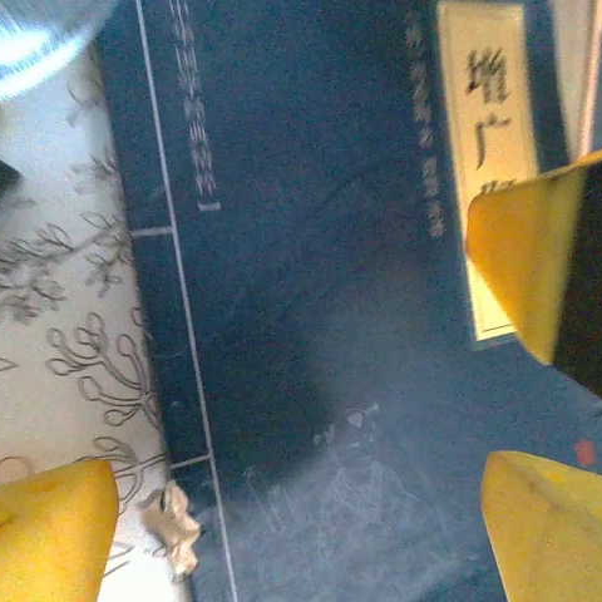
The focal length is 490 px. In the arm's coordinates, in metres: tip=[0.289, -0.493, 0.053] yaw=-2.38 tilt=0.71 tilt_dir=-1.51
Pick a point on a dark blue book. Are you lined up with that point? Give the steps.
Dark blue book: pixel (312, 314)
Spot straight below the gripper: (252, 456)
Error right in the image ≈ 0.013 m
Error up in the image ≈ 0.033 m
Image right, in the arm's axes = (cos(yaw), sin(yaw)) = (cos(-2.38), sin(-2.38)) = (-0.724, -0.690)
Image up, in the arm's axes = (-sin(yaw), cos(yaw)) = (0.690, -0.724)
Move = error right × image right + error up × image up = 0.013 × (-0.724, -0.690) + 0.033 × (0.690, -0.724) = (0.013, -0.033) m
Goal = tip + move = (0.289, -0.493) + (0.013, -0.033) = (0.302, -0.526) m
Distance to move = √(0.013² + (-0.033)²) = 0.035 m
Lined up (within 0.02 m)? 0.035 ≥ 0.02, so no
